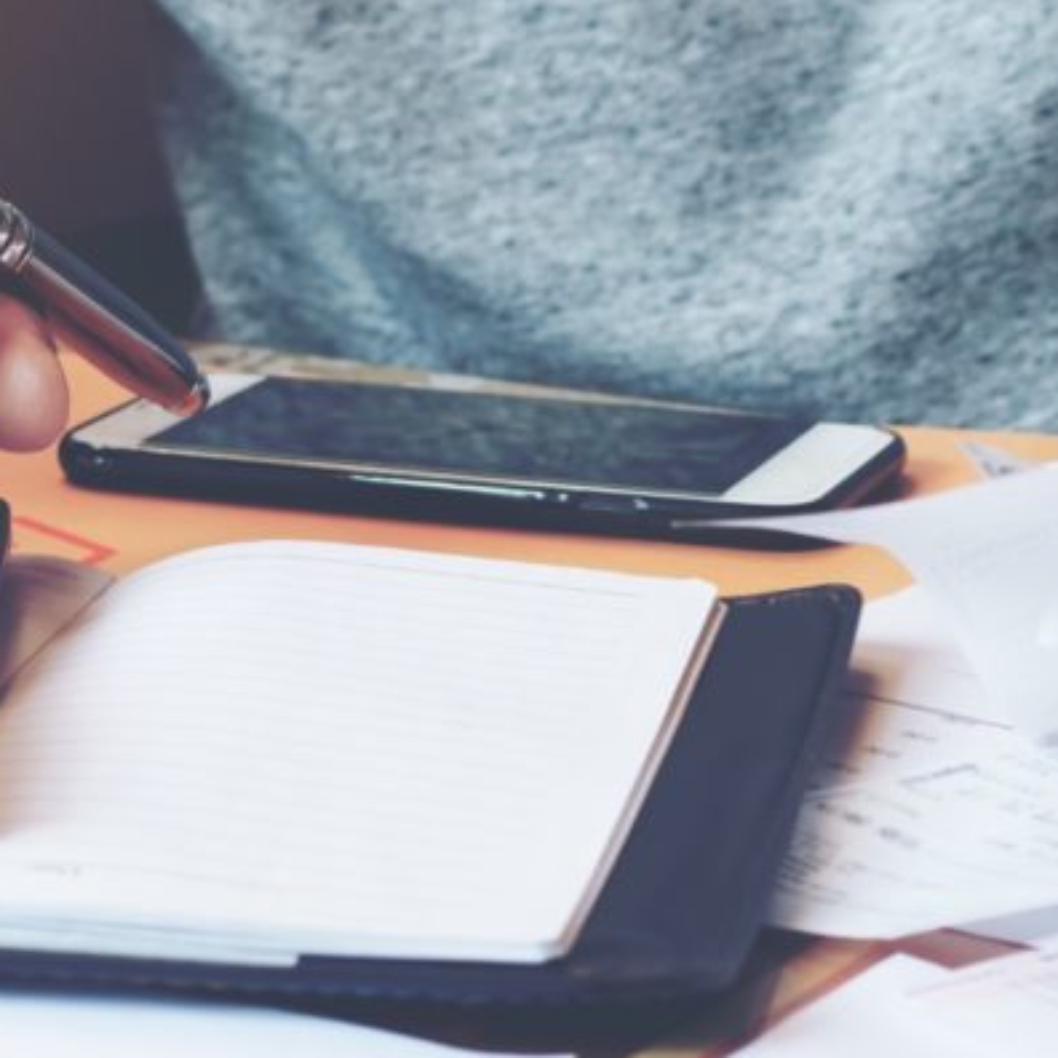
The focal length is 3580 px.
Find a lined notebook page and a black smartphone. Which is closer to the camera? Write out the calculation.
Lined notebook page: at (303, 765), depth ≈ 47.0 cm
Black smartphone: at (479, 455), depth ≈ 62.5 cm
Depths: 47.0 < 62.5
Closer to the camera: lined notebook page
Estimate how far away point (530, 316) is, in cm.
79.9
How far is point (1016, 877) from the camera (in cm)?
47.0
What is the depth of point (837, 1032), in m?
0.435
